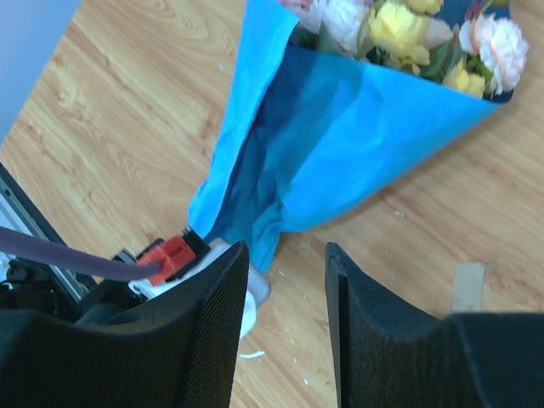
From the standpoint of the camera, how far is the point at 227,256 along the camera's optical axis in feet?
0.41

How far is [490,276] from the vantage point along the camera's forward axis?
0.34 metres

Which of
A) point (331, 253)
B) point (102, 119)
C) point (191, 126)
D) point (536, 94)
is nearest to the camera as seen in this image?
point (331, 253)

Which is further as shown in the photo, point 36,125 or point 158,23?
point 36,125

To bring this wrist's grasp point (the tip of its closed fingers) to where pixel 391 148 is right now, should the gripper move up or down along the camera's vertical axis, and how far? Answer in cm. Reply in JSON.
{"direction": "up", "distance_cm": 6.7}

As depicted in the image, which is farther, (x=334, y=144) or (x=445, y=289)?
(x=445, y=289)

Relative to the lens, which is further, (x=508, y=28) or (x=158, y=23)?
(x=158, y=23)

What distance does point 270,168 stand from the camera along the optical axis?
1.232 ft

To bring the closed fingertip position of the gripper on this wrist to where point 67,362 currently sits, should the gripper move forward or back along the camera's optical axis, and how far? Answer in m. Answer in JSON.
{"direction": "back", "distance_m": 0.107}

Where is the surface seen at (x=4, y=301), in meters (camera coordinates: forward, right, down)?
(0.503, -0.346, 0.127)

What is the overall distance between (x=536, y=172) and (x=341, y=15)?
0.768 feet

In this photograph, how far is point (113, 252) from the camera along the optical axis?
1.785 feet

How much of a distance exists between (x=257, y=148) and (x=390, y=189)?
0.15 meters

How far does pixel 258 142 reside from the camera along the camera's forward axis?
39.8cm

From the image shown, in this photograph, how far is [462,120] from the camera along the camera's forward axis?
0.30 meters

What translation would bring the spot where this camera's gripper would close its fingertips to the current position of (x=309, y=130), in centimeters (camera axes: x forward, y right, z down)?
(19.4, 3.0, -8.8)

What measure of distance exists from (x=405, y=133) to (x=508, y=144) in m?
0.12

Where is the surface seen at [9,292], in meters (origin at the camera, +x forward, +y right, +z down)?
(0.522, -0.353, 0.120)

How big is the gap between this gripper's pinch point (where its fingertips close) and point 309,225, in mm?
225

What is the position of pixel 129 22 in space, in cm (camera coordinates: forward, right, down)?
(54.6, -20.6, -26.5)

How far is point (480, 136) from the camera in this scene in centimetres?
34.6

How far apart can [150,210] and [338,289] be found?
45.9 centimetres

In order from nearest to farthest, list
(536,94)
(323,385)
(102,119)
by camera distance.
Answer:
(536,94)
(323,385)
(102,119)

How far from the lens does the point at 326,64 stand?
1.077ft

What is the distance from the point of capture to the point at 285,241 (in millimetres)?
432

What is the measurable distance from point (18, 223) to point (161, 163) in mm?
302

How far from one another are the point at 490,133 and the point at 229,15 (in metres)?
0.35
